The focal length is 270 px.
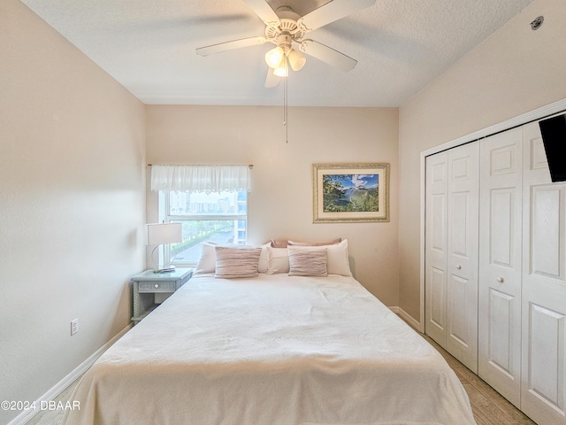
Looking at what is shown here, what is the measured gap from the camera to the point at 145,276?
290 cm

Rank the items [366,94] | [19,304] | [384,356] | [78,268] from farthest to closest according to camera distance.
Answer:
[366,94] → [78,268] → [19,304] → [384,356]

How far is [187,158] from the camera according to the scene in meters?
3.37

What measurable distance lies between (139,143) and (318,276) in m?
2.60

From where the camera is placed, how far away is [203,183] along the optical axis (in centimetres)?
330

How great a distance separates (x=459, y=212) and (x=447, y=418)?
169 centimetres

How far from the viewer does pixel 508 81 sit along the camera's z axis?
6.11 ft

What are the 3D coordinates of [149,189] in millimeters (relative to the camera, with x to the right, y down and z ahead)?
(-1688, -295, 3367)

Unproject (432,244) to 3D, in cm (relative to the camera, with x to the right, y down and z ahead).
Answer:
(155, 34, 279)

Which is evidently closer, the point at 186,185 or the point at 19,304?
the point at 19,304

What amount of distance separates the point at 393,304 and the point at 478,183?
1944 mm

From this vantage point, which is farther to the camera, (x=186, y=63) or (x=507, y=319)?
(x=186, y=63)

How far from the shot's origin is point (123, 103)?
2840mm

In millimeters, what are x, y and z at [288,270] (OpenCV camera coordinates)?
(65, 651, 3006)

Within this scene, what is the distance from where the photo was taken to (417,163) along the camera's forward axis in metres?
3.04

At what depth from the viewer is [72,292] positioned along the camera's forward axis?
6.91ft

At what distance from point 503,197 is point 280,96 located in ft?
7.69

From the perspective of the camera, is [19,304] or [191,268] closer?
[19,304]

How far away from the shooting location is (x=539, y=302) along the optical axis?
1664mm

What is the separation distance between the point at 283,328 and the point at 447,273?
5.86 feet

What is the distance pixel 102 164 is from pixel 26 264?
1.09 metres

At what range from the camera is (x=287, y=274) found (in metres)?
2.93

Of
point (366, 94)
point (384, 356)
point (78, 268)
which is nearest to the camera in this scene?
point (384, 356)
